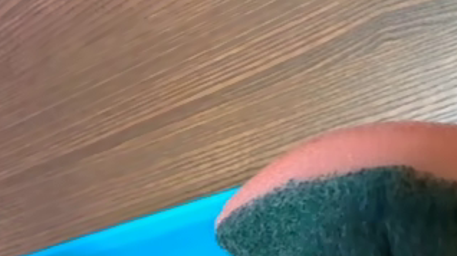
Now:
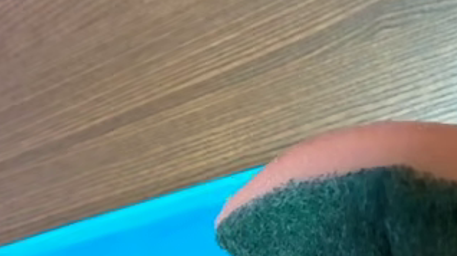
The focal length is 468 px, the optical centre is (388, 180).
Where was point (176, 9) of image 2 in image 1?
[180, 24]
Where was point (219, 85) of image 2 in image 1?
[223, 99]
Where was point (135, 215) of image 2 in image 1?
[141, 228]
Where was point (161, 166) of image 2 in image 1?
[167, 179]
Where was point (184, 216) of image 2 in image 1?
[190, 229]
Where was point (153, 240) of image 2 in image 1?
[159, 253]
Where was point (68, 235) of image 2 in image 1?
[75, 248]
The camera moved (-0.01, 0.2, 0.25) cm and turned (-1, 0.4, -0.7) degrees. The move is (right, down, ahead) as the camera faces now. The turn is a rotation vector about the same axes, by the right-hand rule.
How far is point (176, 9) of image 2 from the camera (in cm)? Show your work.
In image 1: (180, 24)
Lens distortion: small
With the camera's turn undone = (180, 24) rotated by (1, -0.4, 0.7) degrees = (177, 12)
Parallax in y = 12 - 9 = 3 px, too small to triangulate
Depth ~ 36.1 cm
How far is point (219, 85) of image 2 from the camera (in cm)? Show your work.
In image 1: (223, 99)
Lens distortion: small
With the camera's turn undone = (223, 99) rotated by (1, -0.4, 0.7) degrees = (220, 88)
Parallax in y = 88 - 85 = 3 px, too small to triangulate
Depth ~ 35.3 cm
